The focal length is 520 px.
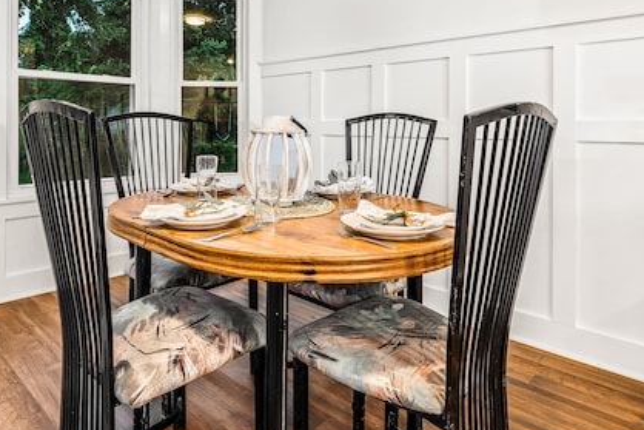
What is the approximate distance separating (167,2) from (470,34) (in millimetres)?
2216

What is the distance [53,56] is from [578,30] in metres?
3.00

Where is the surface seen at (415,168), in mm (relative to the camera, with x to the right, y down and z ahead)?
(511, -252, 2923)

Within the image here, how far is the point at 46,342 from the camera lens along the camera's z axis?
97.0 inches

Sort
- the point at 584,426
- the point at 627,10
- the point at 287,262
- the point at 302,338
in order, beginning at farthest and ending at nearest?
the point at 627,10 > the point at 584,426 > the point at 302,338 > the point at 287,262

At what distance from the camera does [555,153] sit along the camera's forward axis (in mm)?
2445

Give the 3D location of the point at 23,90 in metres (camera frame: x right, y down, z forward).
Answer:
(-1.85, -0.77, 3.21)

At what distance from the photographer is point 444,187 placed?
2.86 meters

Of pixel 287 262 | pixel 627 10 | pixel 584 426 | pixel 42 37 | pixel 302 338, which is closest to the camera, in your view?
pixel 287 262

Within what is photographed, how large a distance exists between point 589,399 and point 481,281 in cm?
137

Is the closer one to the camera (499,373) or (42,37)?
(499,373)

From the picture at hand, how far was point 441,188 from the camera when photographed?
288cm

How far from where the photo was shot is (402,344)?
1262 millimetres

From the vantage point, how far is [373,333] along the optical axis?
1321 mm

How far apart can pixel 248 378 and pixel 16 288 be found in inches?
71.9

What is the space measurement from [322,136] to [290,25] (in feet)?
2.90

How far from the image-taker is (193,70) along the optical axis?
3.97m

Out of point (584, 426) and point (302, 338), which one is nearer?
point (302, 338)

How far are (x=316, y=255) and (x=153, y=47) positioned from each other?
10.4ft

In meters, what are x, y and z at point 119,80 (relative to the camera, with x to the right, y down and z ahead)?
(-1.40, -0.92, 3.60)

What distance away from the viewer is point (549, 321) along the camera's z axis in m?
2.52

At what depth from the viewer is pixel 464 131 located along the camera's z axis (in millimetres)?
923

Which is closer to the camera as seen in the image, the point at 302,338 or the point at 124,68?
the point at 302,338
